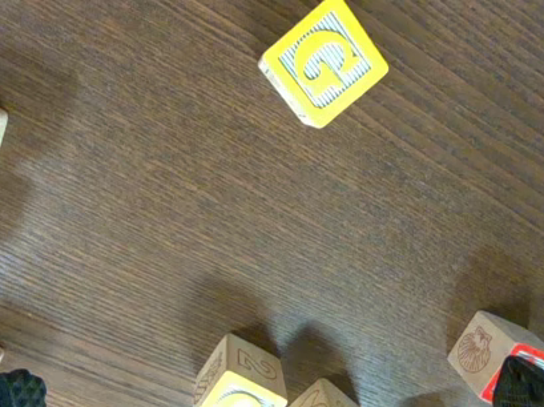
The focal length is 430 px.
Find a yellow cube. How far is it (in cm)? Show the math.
Position in the image: (322, 65)
Edges: (284, 97), (364, 30)
Span in pixels = sqrt((364 - 284)^2 + (97 - 30)^2) = 104 px
Actual span ≈ 3.3 cm
Depth = focal length * actual span / span in pixels = 430 * 3.3 / 104 = 13.6 cm
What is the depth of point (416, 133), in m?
0.178
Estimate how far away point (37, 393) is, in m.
0.089
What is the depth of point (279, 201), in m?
0.184
